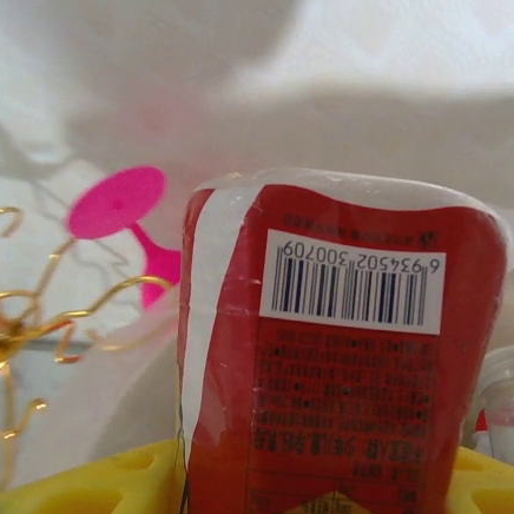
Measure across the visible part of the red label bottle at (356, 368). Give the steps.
Physical size ≈ 4.4 cm
Edges: (179, 366), (479, 370)
Size in the image = √((479 - 179)² + (370 - 366)²) = 300 px
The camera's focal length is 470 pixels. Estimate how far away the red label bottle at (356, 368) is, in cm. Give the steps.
Distance = focal length × physical size / size in the image = 470 × 4.4 / 300 = 6.9 cm
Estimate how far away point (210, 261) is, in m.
0.068
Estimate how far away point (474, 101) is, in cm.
26.7
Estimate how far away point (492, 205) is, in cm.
31.9
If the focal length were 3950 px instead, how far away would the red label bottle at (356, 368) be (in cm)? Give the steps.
Distance = focal length × physical size / size in the image = 3950 × 4.4 / 300 = 57.9 cm
